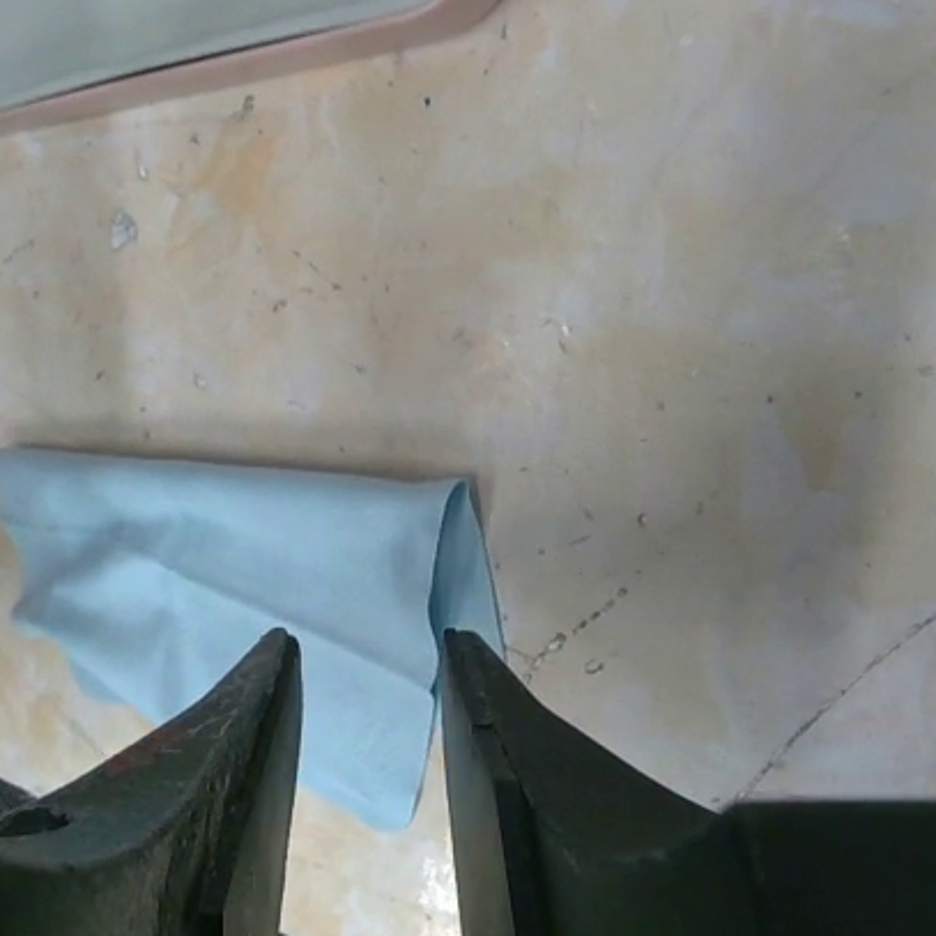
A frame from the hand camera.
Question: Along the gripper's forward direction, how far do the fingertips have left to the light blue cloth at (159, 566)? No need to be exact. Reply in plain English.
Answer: That'd be 0.05 meters.

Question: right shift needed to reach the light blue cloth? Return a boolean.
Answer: False

